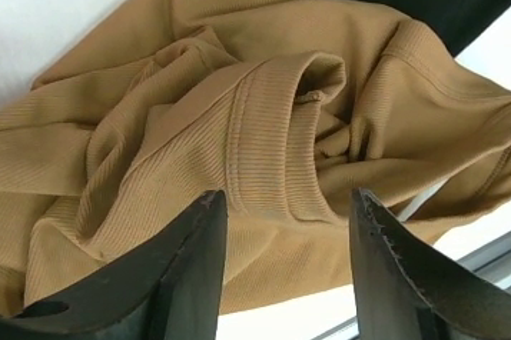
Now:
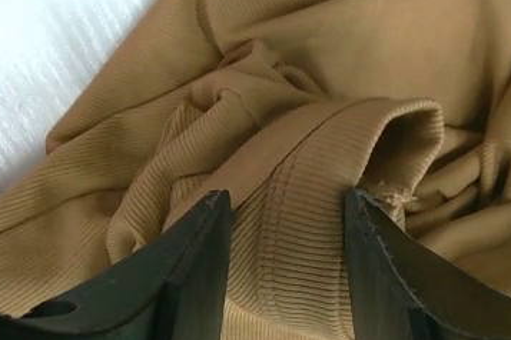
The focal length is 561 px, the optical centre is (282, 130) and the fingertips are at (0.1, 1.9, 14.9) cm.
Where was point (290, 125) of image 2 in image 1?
[238, 65]
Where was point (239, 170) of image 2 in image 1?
[204, 89]
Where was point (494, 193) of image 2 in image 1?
[359, 157]
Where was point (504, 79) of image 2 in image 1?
[364, 77]
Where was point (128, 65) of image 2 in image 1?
[108, 34]
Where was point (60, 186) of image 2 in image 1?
[51, 109]
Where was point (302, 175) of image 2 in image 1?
[259, 87]
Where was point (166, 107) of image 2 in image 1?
[132, 70]
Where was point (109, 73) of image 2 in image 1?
[94, 37]
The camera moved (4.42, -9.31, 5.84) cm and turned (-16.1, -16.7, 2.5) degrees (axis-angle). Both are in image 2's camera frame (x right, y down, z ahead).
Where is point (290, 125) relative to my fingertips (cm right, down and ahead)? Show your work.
Match in image 1: (238, 65)
Lens distortion: small
Corrected for the turn = (238, 65) rotated by (16.1, 16.7, -2.5) degrees = (401, -111)
Disparity in y = -111 - 125 = -236 px
Pixels from centre = -111 - 130 = -241 px
Depth = (focal length * move down - pixels from centre * move ahead) / disparity = (561 * (-9.31) - (-241) * 5.84) / (-236) = (-5222.91 - (-1407.44)) / (-236) = -3815.47 / (-236) = 16.2 cm
Right of the camera = (x - centre x) * depth / focal length = (290 - 282) * 16.2 / 561 = 0.2 cm
Down from the camera = (y - centre y) * depth / focal length = (125 - 130) * 16.2 / 561 = -0.1 cm
From the fingertips = (right, down, depth) - fingertips = (0.2, -0.1, 16.2) - (0.1, 1.9, 14.9) = (0.1, -2.0, 1.3) cm
If I closed now, would that point be between the fingertips? no
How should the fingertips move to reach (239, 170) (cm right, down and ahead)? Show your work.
Match in image 1: (204, 89)
Lens distortion: small
Corrected for the turn = (204, 89) rotated by (16.1, 16.7, -2.5) degrees = (365, -79)
Disparity in y = -79 - 170 = -249 px
Pixels from centre = -79 - 130 = -209 px
Depth = (focal length * move down - pixels from centre * move ahead) / disparity = (561 * (-9.31) - (-209) * 5.84) / (-249) = (-5222.91 - (-1220.56)) / (-249) = -4002.35 / (-249) = 16.1 cm
Right of the camera = (x - centre x) * depth / focal length = (239 - 282) * 16.1 / 561 = -1.2 cm
Down from the camera = (y - centre y) * depth / focal length = (170 - 130) * 16.1 / 561 = 1.1 cm
From the fingertips = (right, down, depth) - fingertips = (-1.2, 1.1, 16.1) - (0.1, 1.9, 14.9) = (-1.3, -0.8, 1.2) cm
If I closed now, would that point be between the fingertips? maybe
